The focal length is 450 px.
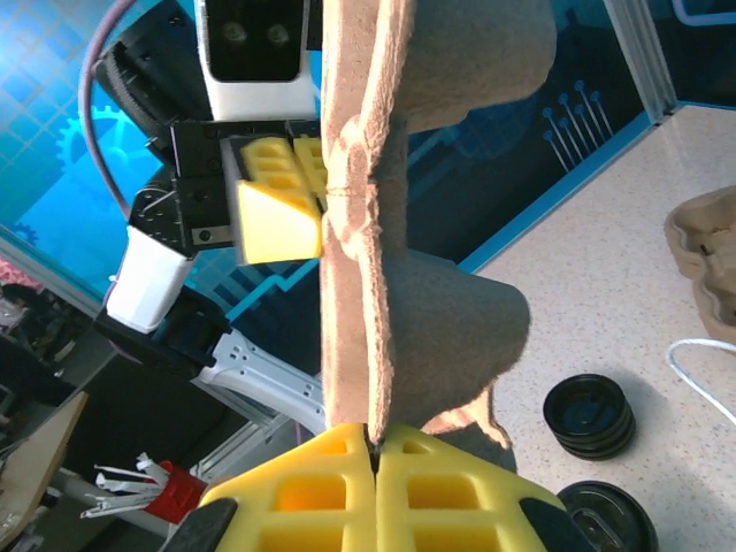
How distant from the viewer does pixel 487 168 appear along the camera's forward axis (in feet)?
2.811

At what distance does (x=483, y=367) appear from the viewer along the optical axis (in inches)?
4.13

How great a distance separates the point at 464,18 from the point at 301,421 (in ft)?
1.862

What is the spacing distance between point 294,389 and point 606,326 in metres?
0.432

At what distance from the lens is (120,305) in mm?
461

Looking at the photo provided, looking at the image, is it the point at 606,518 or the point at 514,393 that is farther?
the point at 514,393

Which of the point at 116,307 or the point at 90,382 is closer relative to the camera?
the point at 116,307

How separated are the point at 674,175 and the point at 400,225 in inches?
31.69

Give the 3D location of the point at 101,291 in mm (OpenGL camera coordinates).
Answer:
(-488, -20, -813)

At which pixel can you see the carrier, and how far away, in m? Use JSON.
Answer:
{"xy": [380, 230], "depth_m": 0.090}

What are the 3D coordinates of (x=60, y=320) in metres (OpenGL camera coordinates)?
(-2.121, -0.272, -3.055)

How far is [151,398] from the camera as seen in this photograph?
2212mm

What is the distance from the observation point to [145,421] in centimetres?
225.5

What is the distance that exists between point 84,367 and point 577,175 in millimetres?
2535

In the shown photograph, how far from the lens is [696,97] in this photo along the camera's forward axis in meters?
0.803

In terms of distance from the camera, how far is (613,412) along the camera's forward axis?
0.489 m

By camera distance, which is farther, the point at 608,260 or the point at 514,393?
the point at 608,260

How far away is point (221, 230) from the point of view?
23.3 cm
